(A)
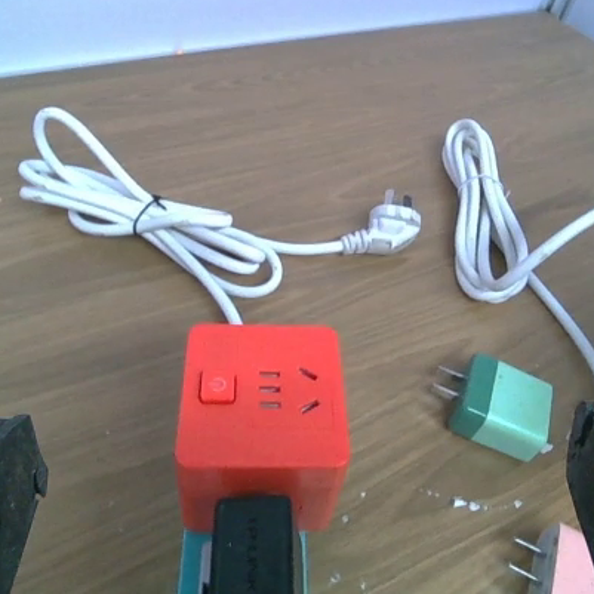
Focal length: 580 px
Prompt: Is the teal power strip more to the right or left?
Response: left

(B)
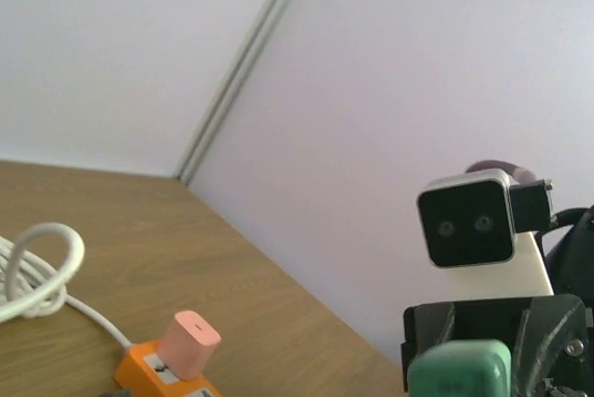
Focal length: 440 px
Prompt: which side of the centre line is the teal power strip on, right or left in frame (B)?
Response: right

